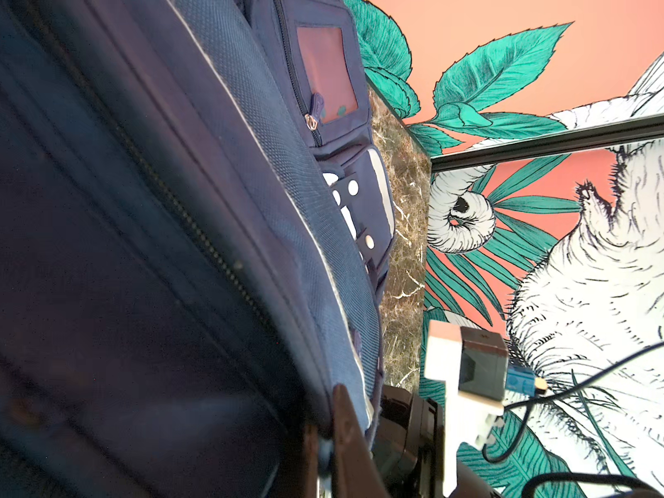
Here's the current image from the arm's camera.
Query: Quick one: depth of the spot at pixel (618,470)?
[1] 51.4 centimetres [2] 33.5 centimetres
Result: [1]
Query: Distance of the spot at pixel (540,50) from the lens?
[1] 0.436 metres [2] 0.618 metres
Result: [1]
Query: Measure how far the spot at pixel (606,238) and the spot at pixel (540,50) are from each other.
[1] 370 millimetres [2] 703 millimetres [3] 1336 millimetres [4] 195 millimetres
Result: [1]
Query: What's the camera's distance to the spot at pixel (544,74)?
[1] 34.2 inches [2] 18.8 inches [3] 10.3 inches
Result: [2]
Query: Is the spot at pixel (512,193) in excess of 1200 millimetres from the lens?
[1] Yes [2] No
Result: [2]
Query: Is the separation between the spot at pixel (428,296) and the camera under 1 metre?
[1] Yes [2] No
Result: [1]
